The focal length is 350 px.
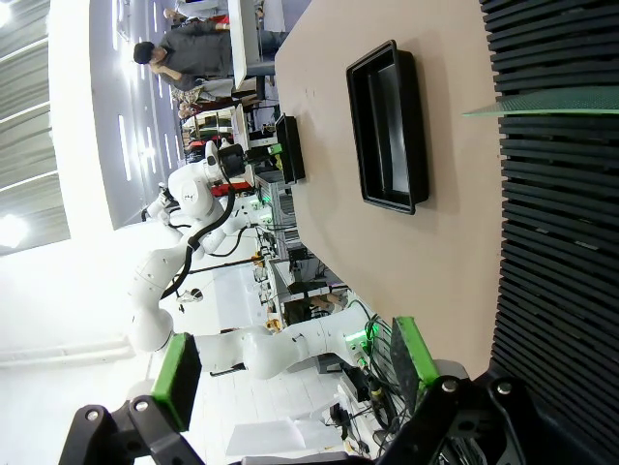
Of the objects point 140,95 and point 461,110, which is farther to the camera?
point 140,95

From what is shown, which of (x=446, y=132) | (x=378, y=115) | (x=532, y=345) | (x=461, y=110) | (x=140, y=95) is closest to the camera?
(x=532, y=345)

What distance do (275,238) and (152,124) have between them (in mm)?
4882

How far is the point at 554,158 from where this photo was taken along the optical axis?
181 mm

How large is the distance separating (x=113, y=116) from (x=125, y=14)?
226.0 cm

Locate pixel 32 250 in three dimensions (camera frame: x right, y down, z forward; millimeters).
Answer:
(-3676, 125, 3590)

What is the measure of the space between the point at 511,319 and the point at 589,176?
13.8 centimetres

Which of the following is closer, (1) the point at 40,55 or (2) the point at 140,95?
(1) the point at 40,55

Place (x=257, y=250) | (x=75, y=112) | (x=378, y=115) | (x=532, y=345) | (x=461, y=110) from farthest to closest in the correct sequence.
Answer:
(x=75, y=112), (x=257, y=250), (x=378, y=115), (x=461, y=110), (x=532, y=345)

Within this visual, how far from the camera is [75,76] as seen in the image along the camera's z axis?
3392 mm

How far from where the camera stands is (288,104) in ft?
2.998

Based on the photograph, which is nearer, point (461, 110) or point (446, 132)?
point (461, 110)

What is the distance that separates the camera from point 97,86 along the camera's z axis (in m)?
3.711

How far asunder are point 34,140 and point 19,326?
2.597m

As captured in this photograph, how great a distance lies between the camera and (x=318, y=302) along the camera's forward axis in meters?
3.068

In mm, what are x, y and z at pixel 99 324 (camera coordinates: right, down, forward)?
(-2849, 1116, 4030)

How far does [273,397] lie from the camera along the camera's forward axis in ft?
11.411

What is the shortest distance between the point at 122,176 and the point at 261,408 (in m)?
3.625

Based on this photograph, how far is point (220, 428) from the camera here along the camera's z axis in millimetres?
3060

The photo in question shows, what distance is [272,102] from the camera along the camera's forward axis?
15.503ft

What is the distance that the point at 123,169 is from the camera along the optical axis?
4.565 m

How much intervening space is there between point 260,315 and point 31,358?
4046 millimetres

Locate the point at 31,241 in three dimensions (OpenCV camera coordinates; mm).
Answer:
(-3716, 10, 3610)
